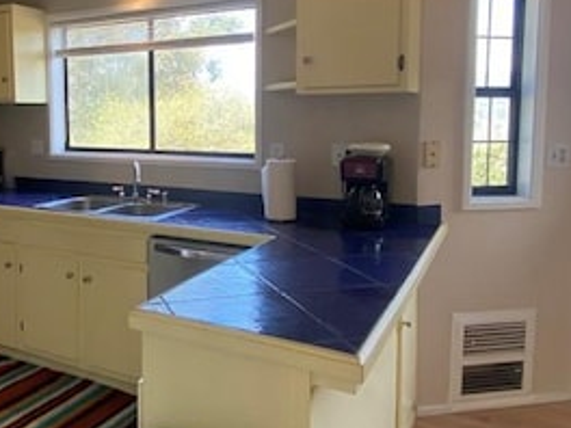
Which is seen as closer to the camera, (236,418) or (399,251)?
(236,418)

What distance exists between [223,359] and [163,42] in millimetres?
2413

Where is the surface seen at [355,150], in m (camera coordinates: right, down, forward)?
(0.29, -0.31, 2.67)

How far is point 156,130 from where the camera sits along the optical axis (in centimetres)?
337

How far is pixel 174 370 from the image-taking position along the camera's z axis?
55.5 inches

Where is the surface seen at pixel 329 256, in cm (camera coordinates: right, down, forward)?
(13, 14, 212)

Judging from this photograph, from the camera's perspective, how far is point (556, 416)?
3.06 metres

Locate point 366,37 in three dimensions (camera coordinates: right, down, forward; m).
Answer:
(0.33, -0.77, 2.47)

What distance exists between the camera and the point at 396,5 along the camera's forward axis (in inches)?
95.0

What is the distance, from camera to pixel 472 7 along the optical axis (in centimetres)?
272

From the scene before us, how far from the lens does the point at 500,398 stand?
10.2 feet

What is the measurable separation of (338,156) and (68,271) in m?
1.51

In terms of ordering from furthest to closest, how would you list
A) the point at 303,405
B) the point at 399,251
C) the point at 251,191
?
the point at 251,191 → the point at 399,251 → the point at 303,405

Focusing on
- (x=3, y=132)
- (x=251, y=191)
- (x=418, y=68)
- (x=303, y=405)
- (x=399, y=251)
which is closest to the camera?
(x=303, y=405)

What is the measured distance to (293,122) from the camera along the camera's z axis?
2967 millimetres

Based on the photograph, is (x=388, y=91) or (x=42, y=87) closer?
(x=388, y=91)

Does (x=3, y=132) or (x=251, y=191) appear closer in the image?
(x=251, y=191)

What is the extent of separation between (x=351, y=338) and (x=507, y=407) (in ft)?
6.89

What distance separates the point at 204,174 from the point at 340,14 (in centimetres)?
118

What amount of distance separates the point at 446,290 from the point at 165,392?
6.06ft

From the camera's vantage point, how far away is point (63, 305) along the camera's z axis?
2.85 metres

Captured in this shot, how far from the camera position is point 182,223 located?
2.62 meters

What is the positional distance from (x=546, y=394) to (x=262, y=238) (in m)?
1.72
